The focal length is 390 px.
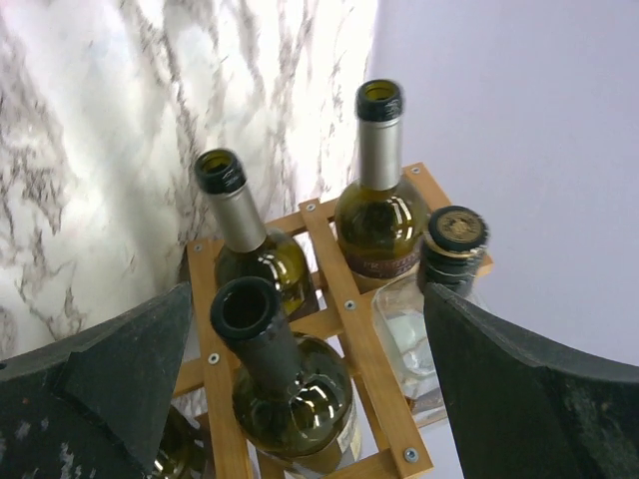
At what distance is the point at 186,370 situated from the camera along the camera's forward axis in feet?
0.924

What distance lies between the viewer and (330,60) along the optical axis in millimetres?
488

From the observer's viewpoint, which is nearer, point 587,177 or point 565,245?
point 587,177

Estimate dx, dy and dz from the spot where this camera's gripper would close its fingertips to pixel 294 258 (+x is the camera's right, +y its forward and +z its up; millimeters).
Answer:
(-16, 150, 7)

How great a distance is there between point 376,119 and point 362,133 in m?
0.013

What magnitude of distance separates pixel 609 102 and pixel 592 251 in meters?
0.217

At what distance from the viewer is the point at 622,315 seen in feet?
1.989

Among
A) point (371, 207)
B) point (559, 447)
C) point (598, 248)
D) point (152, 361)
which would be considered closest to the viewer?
point (559, 447)

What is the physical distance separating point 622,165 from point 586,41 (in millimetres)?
173

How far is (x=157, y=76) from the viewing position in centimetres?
26.6

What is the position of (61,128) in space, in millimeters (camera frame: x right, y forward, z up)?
(-148, 219, 65)

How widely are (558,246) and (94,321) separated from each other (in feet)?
2.065

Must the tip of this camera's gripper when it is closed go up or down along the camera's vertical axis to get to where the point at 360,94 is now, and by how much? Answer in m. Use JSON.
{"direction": "up", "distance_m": 0.103}

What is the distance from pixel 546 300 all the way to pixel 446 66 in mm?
412

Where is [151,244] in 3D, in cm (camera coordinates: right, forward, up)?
(-13.5, 30.7, -0.2)

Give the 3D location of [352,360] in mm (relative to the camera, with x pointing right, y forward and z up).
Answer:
(22, 280, -85)

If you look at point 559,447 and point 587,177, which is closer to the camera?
point 559,447

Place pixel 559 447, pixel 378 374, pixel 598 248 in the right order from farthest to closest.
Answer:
pixel 598 248 > pixel 378 374 > pixel 559 447

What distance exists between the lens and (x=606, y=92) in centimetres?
51.0

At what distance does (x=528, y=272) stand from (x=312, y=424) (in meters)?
0.554

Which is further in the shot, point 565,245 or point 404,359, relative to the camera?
point 565,245

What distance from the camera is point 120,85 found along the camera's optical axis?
0.799 feet

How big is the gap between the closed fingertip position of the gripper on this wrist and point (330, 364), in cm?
10.4

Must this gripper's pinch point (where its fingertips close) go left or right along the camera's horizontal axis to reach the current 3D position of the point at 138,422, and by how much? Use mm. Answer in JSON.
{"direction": "left", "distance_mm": 44}

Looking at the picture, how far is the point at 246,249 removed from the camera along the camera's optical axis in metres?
0.270

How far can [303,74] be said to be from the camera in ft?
1.436

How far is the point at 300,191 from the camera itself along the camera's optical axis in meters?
0.515
